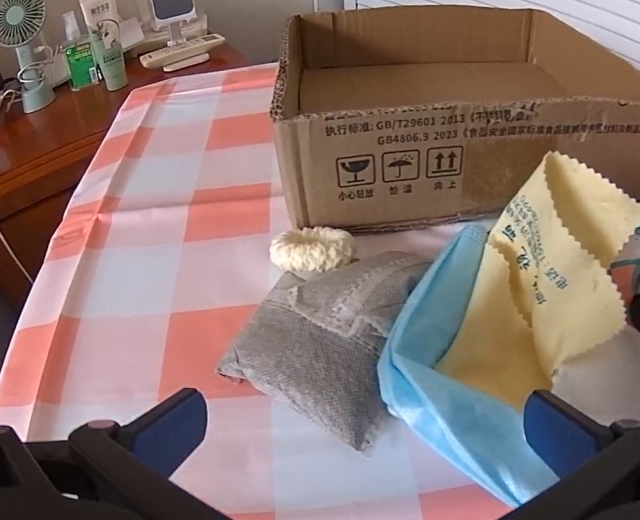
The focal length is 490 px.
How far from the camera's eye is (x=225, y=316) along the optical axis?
0.250 metres

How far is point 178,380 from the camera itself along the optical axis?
22.2 cm

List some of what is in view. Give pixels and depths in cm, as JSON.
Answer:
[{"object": "open cardboard box", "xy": [477, 166], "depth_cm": 25.6}, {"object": "cream scrunchie", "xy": [311, 249], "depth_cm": 25.0}, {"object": "yellow cloth", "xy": [555, 270], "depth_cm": 17.6}, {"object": "wooden nightstand", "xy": [39, 146], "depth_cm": 55.6}, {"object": "blue face mask", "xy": [437, 415], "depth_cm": 14.9}, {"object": "grey pouch", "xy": [320, 356], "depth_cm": 20.1}]

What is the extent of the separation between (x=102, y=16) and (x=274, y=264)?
55.3 centimetres

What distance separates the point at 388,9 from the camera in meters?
0.417

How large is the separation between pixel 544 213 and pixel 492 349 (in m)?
0.061

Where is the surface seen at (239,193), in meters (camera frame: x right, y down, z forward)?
(-0.055, -0.045, 0.328)

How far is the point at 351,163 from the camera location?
0.827 ft

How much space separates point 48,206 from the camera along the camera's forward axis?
57.0cm

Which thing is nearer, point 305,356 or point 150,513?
point 150,513

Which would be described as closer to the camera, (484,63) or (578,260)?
(578,260)

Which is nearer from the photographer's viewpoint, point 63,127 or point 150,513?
point 150,513

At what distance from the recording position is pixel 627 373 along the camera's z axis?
0.612ft

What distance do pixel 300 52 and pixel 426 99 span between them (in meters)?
0.128

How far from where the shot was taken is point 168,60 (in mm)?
680

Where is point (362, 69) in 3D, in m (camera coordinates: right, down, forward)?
(0.038, -0.184, 0.444)

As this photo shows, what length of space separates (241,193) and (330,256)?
0.110 metres

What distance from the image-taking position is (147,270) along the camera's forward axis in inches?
10.96
